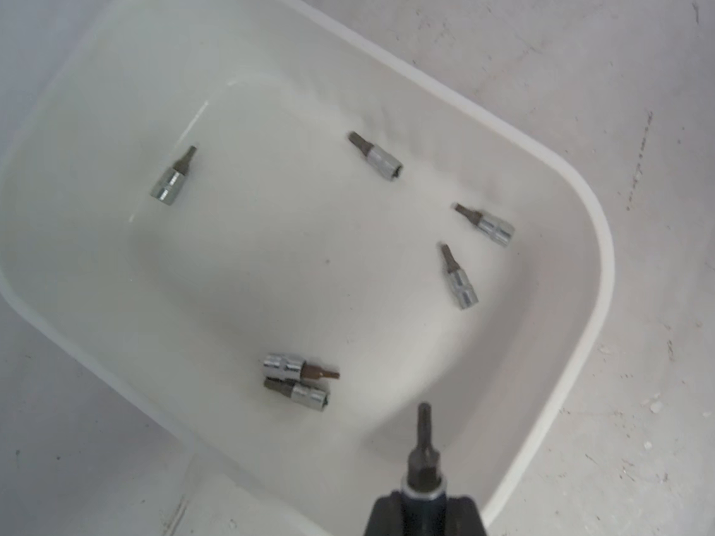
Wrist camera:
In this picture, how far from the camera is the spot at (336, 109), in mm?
245 mm.

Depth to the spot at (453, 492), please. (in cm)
The depth is 20.3 cm.

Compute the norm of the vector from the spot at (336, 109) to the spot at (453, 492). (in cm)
That's roughly 20.0 cm.

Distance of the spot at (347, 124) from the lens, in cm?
I'd estimate 24.5 cm.

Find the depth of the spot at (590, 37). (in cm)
I'd say 22.8 cm.

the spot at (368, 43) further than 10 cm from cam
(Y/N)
Y

